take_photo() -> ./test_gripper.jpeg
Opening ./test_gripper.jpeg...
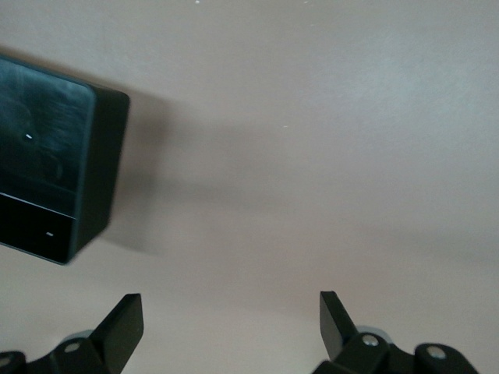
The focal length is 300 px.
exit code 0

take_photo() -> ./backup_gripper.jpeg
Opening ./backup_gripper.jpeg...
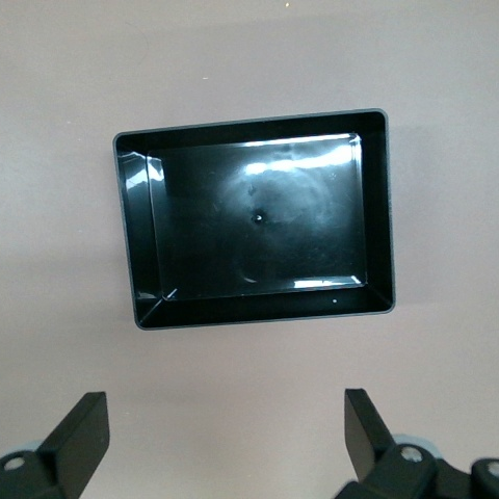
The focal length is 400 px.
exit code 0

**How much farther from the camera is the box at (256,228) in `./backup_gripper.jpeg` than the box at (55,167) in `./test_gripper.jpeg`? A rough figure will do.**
13 centimeters

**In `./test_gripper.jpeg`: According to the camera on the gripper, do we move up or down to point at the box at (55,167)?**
up

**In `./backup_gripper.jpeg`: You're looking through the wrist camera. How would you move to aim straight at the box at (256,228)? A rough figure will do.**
2 centimeters to the right, then 4 centimeters up

